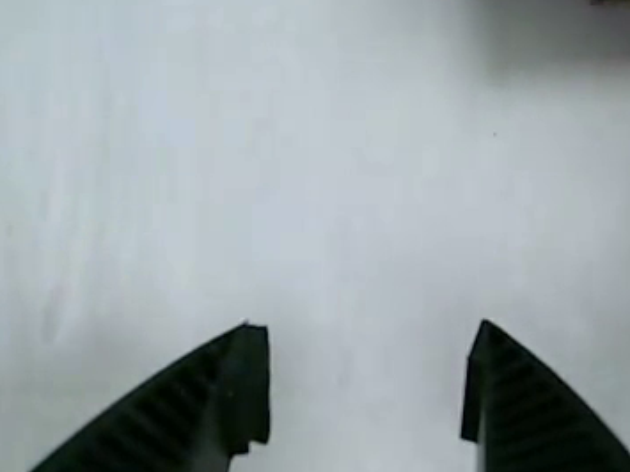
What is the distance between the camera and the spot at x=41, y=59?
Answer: About 0.225 meters
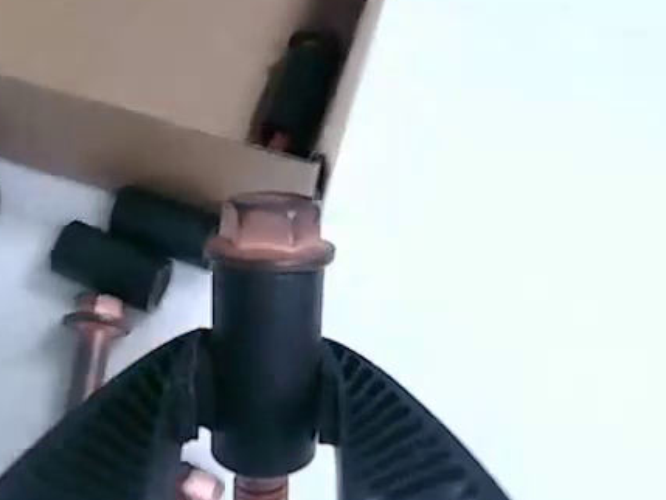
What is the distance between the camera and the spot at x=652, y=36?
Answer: About 0.314 meters
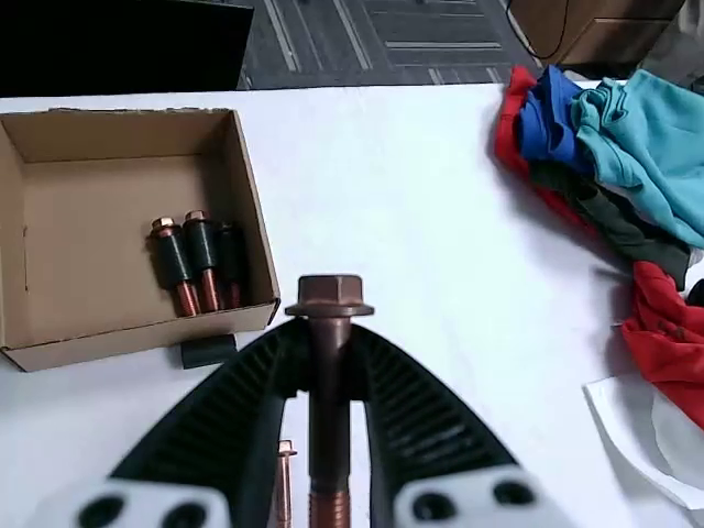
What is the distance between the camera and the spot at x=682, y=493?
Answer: About 0.365 meters
